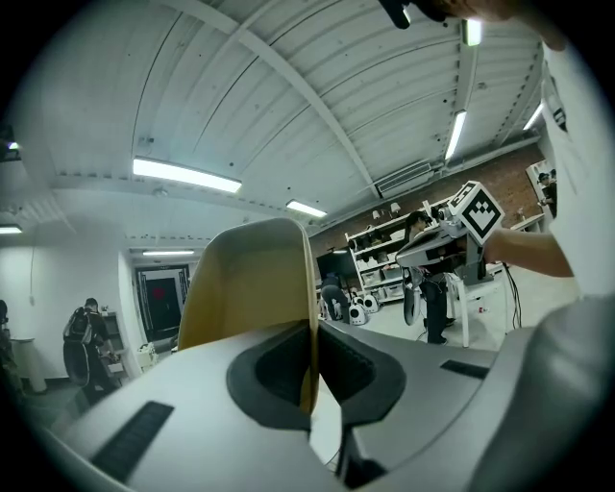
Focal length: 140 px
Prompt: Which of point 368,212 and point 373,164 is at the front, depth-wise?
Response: Point 373,164.

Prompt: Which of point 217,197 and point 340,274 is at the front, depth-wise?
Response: Point 217,197.

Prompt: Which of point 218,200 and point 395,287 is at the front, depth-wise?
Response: Point 218,200.

